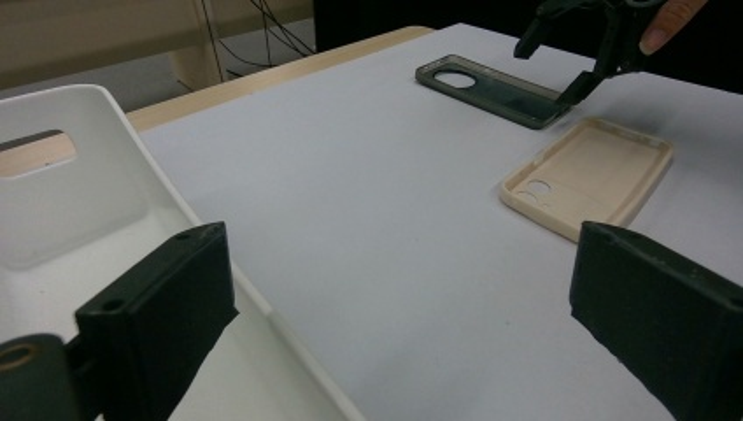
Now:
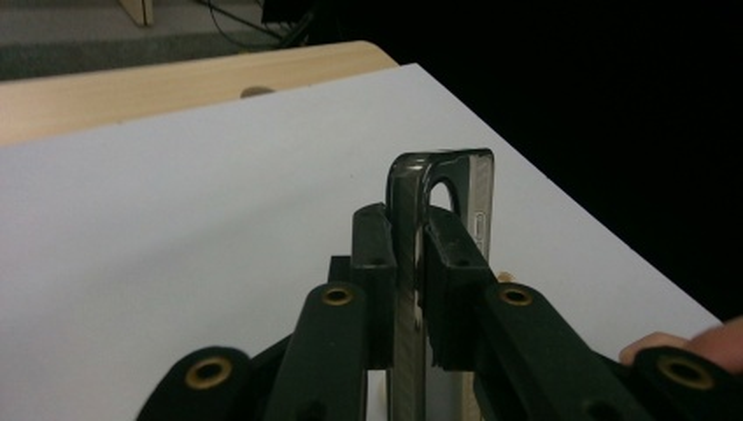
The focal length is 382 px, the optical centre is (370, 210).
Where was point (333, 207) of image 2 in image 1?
[421, 110]
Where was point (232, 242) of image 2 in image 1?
[350, 137]
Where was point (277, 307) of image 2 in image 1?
[397, 165]
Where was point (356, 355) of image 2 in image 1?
on the gripper
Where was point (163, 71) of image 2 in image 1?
[267, 72]
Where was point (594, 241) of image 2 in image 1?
[679, 95]
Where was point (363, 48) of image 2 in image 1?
[411, 30]
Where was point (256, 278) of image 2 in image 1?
[375, 152]
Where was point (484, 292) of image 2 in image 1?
on the gripper
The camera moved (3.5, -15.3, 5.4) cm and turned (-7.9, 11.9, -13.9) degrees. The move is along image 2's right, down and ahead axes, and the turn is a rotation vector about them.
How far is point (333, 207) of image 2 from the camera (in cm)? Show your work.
Same point in image 1: (421, 110)
Lens distortion: small
Corrected for the turn = (421, 110) rotated by (7.9, -11.9, 13.9) degrees = (372, 60)
Shift in y = 60 − 207 = -147 px
Pixels from centre = 60 − 210 = -150 px
Depth = (focal length × move down − pixels from centre × move ahead) ÷ shift = (382 × (-15.3) − (-150) × 5.4) ÷ (-147) = (-5844.6 − (-810)) ÷ (-147) = -5034.6 ÷ (-147) = 34.2 cm
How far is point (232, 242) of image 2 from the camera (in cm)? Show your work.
Same point in image 1: (350, 137)
Lens distortion: small
Corrected for the turn = (350, 137) rotated by (7.9, -11.9, 13.9) degrees = (293, 65)
Shift in y = 65 − 242 = -177 px
Pixels from centre = 65 − 210 = -145 px
Depth = (focal length × move down − pixels from centre × move ahead) ÷ shift = (382 × (-15.3) − (-145) × 5.4) ÷ (-177) = (-5844.6 − (-783)) ÷ (-177) = -5061.6 ÷ (-177) = 28.6 cm
